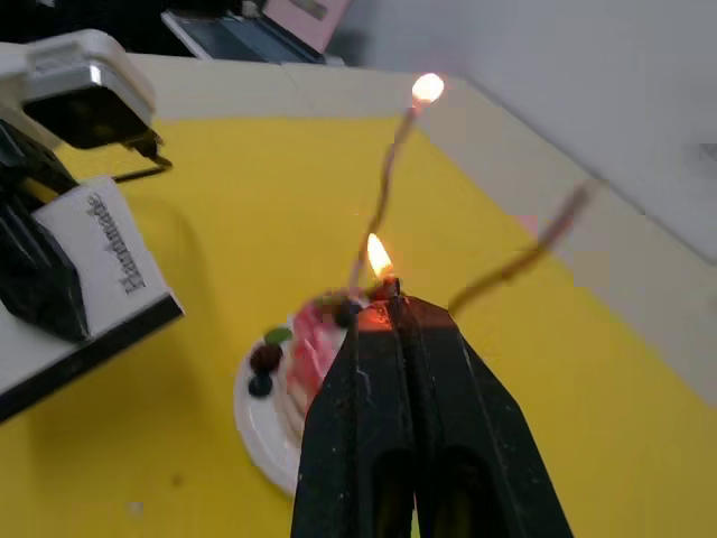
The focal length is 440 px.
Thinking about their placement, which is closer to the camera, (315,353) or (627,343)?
(315,353)

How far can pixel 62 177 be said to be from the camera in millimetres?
209

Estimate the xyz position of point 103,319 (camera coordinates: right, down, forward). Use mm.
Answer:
(-99, 21, 165)

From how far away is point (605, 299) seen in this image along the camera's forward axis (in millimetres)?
436

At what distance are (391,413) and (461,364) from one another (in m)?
0.01

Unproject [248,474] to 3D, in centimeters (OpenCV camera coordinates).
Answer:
(-5.7, 10.5, 21.6)

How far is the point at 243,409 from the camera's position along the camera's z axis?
0.745 feet

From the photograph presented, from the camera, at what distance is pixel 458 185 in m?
0.51

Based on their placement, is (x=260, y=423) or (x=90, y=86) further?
(x=260, y=423)

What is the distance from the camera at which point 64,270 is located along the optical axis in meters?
0.17

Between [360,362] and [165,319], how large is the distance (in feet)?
0.42

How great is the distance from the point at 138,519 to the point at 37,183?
0.15 m

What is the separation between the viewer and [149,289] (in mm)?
172

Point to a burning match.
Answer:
[384, 287]

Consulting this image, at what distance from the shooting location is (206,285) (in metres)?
0.30

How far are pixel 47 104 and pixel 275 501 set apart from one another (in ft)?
0.69

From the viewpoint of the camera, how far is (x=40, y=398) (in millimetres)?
161
